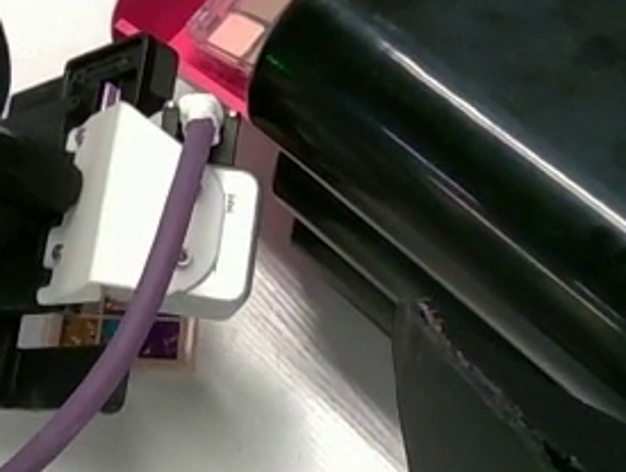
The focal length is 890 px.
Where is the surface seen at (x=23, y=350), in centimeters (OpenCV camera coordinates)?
(-10.1, 4.0, 30.3)

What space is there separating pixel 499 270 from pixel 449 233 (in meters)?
0.016

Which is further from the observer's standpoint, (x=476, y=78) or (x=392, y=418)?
(x=392, y=418)

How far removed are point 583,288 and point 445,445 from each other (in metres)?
0.110

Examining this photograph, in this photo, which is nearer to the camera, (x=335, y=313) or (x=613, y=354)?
(x=613, y=354)

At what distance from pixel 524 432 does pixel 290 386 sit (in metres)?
0.302

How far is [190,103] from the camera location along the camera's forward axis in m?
0.266

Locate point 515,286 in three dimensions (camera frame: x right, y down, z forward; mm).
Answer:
(50, 12, 228)

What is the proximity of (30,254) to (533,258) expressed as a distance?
15.4 cm

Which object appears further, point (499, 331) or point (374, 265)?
point (374, 265)

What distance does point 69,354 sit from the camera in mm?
287

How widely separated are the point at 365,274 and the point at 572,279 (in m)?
0.097

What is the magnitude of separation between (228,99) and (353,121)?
10.7 centimetres

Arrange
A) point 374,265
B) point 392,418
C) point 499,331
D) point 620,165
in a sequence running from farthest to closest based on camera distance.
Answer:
point 392,418
point 374,265
point 499,331
point 620,165

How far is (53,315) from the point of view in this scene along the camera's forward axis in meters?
0.298

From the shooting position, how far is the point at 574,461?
3.36 inches

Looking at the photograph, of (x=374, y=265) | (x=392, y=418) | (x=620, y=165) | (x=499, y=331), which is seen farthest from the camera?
(x=392, y=418)

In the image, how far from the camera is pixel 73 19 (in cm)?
46.7

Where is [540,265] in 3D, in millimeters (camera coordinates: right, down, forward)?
(55, 7, 223)

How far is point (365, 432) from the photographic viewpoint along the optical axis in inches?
15.01

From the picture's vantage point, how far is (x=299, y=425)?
384 millimetres

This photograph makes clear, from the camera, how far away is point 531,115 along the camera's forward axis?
0.737ft

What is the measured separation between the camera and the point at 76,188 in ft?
0.863
